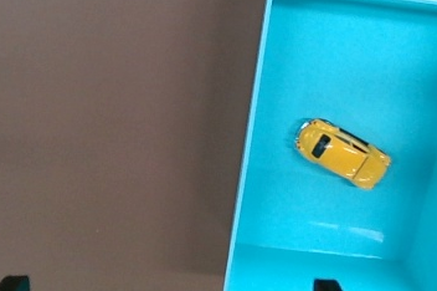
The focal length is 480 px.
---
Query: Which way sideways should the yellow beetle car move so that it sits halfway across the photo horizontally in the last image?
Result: left
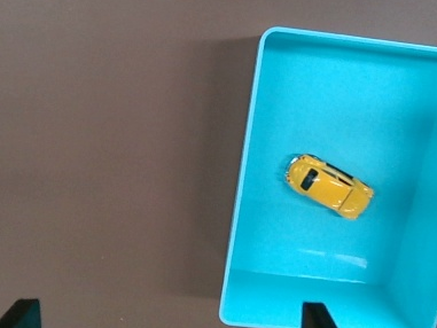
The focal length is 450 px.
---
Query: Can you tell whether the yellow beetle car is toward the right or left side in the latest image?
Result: right
